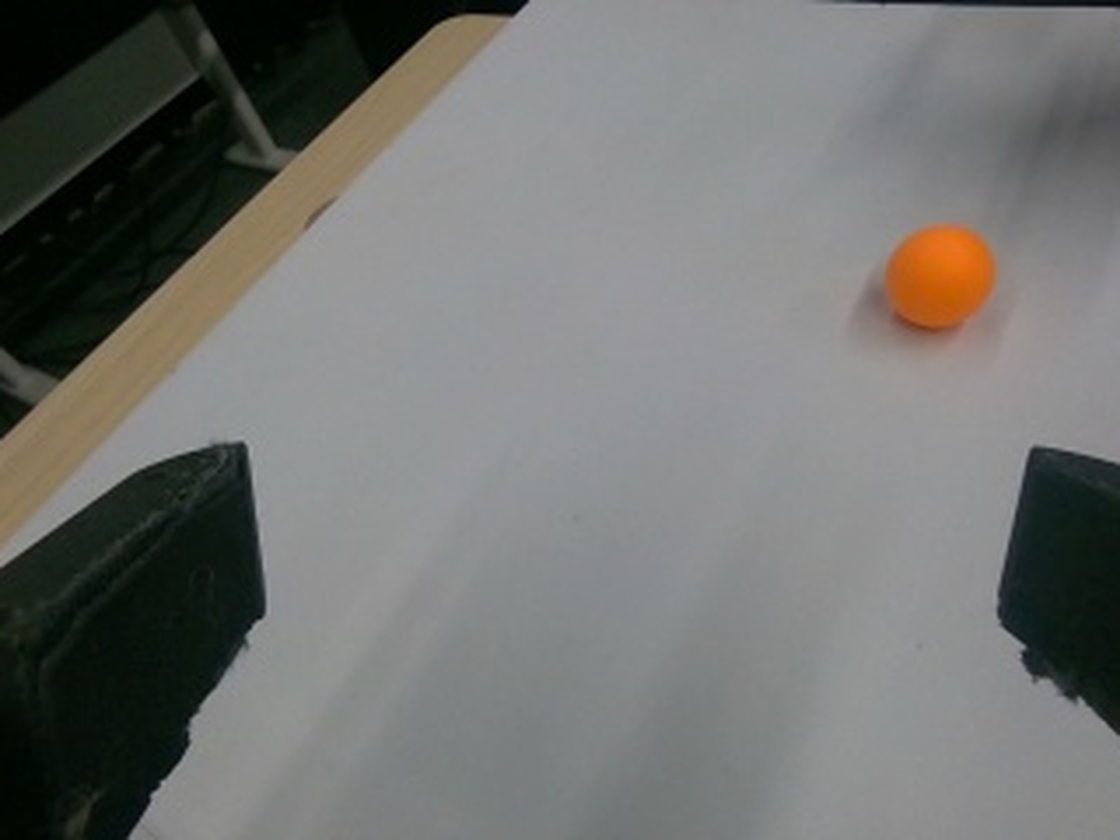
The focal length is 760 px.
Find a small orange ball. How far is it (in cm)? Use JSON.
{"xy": [943, 264], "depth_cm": 29.0}
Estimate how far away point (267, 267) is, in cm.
47.4
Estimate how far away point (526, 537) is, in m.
0.300
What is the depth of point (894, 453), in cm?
28.8
